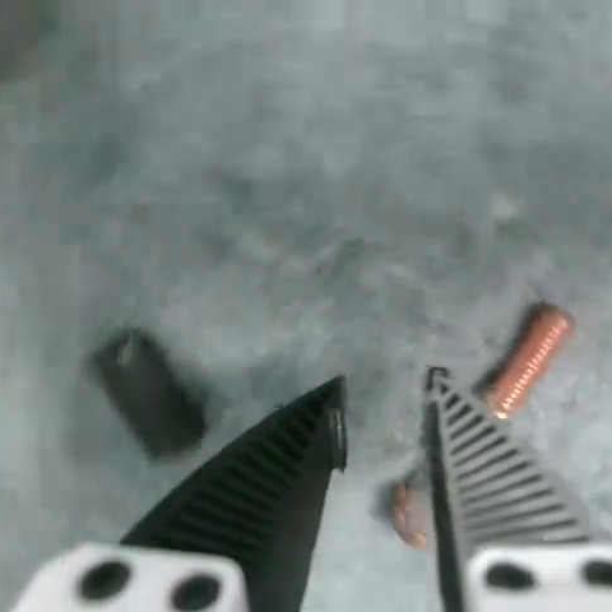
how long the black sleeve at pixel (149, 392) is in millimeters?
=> roughly 35 mm
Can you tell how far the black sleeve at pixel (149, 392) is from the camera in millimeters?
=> roughly 147 mm
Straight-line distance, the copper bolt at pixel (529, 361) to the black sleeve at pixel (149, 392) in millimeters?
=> roughly 95 mm
